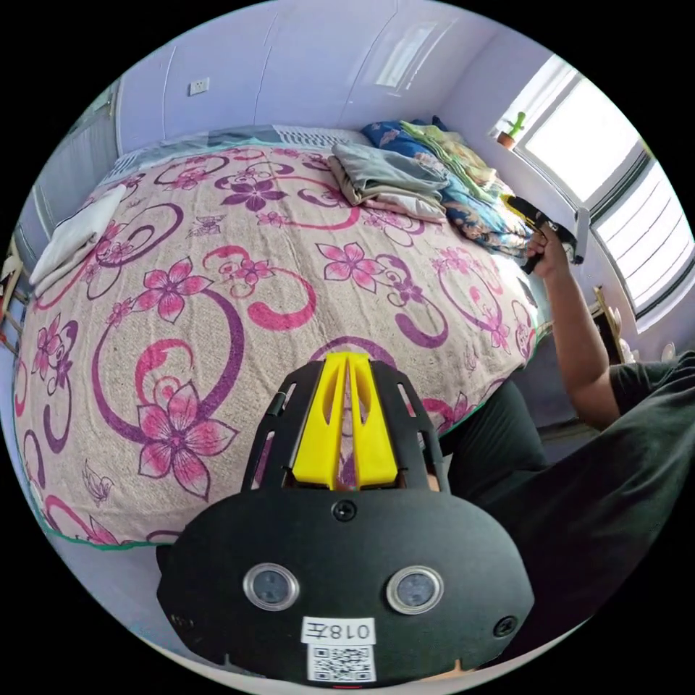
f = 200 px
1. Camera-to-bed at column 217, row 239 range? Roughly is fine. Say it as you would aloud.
thirty-one centimetres
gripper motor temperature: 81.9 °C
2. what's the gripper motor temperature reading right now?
81.9 °C
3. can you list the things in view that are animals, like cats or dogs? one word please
none
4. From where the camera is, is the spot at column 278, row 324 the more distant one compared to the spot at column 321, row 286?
nope
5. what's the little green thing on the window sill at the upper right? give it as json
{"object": "potted cactus"}
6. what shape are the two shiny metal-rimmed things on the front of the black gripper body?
round, like circles
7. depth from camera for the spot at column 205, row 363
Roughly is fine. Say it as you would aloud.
twenty-three centimetres
